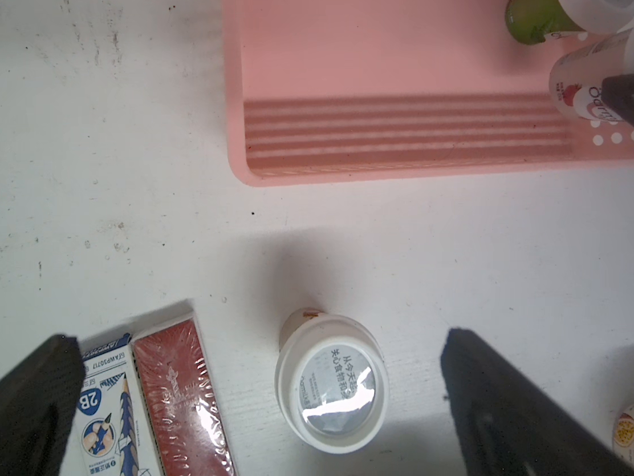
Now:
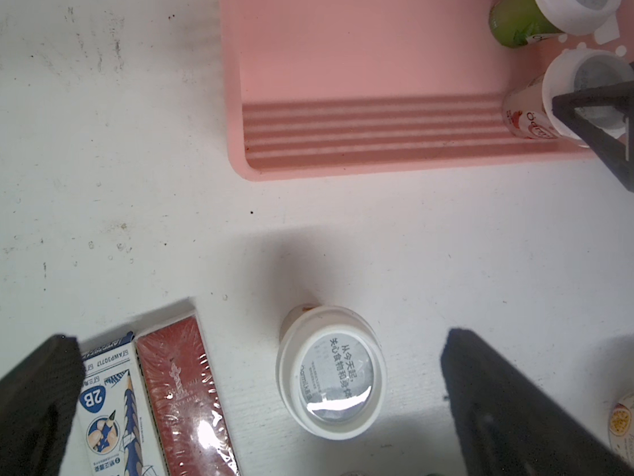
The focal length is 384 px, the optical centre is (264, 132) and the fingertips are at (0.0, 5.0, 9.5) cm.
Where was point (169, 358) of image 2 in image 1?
[166, 361]
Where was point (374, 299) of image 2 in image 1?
[377, 304]
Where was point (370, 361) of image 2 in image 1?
[372, 373]
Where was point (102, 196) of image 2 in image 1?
[99, 194]
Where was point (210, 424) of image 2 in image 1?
[207, 428]
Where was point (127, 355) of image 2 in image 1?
[123, 358]
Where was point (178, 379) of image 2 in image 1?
[175, 383]
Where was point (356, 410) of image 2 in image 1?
[357, 421]
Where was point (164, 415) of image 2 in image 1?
[161, 419]
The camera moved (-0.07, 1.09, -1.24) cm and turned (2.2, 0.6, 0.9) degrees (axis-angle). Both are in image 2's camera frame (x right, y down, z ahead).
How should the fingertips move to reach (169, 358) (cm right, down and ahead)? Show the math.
Match in image 1: (166, 361)
Lens distortion: small
Without the rotation = (166, 361) rotated by (-2.2, -0.6, -0.9) degrees = (163, 384)
Parallax in y = 384 − 358 = 26 px
Pixels from centre = 384 − 132 = 252 px
Depth = (focal length × move down − pixels from centre × move ahead) ÷ parallax = (384 × 1.09 − 252 × (-1.24)) ÷ 26 = (418.56 − (-312.48)) ÷ 26 = 731.04 ÷ 26 = 28.1 cm
Right of the camera ≈ -7.0 cm
Down from the camera ≈ 15.4 cm
From the fingertips = (right, down, depth) − fingertips = (-7.0, 15.4, 28.1) − (0.0, 5.0, 9.5) = (-7.0, 10.4, 18.6) cm
Between the fingers? no
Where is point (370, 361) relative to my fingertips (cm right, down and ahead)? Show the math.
Match in image 1: (372, 373)
Lens distortion: small
Without the rotation = (372, 373) rotated by (-2.2, -0.6, -0.9) degrees = (374, 392)
Parallax in y = 392 − 361 = 31 px
Pixels from centre = 392 − 132 = 260 px
Depth = (focal length × move down − pixels from centre × move ahead) ÷ parallax = (384 × 1.09 − 260 × (-1.24)) ÷ 31 = (418.56 − (-322.4)) ÷ 31 = 740.96 ÷ 31 = 23.9 cm
Right of the camera ≈ 6.6 cm
Down from the camera ≈ 13.3 cm
From the fingertips = (right, down, depth) − fingertips = (6.6, 13.3, 23.9) − (0.0, 5.0, 9.5) = (6.6, 8.3, 14.4) cm
Between the fingers? no
